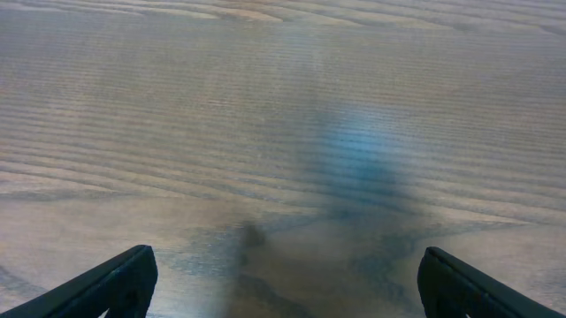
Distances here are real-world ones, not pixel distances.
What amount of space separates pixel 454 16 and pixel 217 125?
0.245 meters

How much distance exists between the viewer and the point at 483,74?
0.773 feet

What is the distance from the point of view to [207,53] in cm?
25.0

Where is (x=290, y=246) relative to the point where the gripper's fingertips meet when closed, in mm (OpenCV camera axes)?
(5, 19, 79)

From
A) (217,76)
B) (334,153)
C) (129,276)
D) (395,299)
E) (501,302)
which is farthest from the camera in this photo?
(217,76)

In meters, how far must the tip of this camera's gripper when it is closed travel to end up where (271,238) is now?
0.083

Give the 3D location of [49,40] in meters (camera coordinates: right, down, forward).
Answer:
(-0.216, -0.110, 0.261)

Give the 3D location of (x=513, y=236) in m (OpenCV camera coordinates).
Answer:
(0.142, 0.048, 0.176)

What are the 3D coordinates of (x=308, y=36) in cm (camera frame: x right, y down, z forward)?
(2.1, -11.1, 25.8)

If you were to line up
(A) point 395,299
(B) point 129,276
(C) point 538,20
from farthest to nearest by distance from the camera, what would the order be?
(C) point 538,20, (A) point 395,299, (B) point 129,276

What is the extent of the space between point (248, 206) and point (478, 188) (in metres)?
0.153

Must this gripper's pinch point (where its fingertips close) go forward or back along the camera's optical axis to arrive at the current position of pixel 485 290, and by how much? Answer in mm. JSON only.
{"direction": "back", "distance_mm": 30}

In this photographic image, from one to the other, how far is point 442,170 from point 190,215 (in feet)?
0.564

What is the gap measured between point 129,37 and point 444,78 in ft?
0.914

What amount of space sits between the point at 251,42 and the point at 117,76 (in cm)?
11.7

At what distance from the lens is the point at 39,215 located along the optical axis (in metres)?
0.185

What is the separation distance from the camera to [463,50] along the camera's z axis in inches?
9.79

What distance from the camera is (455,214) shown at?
18.2cm

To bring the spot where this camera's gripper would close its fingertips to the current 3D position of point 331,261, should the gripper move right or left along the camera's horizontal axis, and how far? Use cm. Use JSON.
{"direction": "right", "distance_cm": 2.9}

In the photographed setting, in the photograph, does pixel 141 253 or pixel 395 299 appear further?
pixel 395 299

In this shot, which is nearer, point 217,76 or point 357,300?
point 357,300

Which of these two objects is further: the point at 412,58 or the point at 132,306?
the point at 412,58

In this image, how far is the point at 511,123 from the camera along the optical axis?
0.213 meters

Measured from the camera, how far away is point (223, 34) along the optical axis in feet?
0.858

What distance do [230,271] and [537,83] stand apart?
0.277 meters

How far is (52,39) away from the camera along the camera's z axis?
26.1cm

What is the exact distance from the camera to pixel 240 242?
0.577 feet
